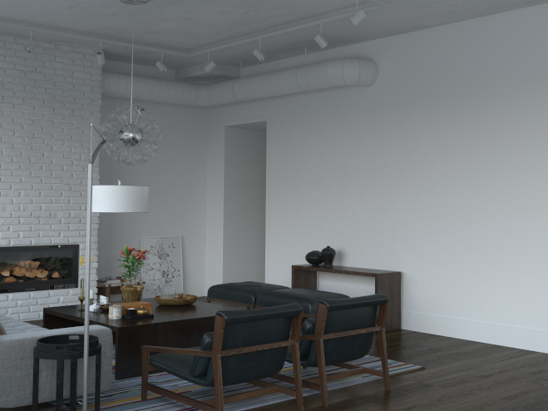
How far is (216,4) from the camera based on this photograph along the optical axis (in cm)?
695

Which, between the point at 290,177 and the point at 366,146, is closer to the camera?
the point at 366,146

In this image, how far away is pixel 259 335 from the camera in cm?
469

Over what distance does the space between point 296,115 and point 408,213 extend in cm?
220

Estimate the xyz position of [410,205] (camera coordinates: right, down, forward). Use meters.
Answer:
(1.47, 0.00, 7.91)

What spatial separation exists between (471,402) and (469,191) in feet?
9.13

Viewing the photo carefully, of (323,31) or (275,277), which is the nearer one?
(323,31)

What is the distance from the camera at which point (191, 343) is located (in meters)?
6.09

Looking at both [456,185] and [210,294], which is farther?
[210,294]

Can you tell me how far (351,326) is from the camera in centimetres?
523

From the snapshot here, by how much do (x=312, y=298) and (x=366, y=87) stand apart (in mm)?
2719

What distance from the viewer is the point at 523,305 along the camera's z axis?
270 inches

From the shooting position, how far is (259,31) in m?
7.99

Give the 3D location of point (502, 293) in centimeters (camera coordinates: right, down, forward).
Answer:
(220, 84, 704)

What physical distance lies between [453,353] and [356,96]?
10.7 feet

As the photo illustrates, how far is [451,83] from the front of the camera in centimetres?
749

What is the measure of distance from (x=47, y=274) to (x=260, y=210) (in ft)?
11.1

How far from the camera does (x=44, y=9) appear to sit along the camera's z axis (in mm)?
7256

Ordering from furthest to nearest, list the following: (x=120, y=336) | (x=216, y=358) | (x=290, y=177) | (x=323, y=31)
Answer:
(x=290, y=177)
(x=323, y=31)
(x=120, y=336)
(x=216, y=358)

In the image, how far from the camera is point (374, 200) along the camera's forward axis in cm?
831

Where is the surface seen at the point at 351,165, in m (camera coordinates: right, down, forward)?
(0.91, -0.46, 8.59)

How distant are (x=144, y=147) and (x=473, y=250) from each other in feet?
11.0

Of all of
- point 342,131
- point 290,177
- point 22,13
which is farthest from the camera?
point 290,177
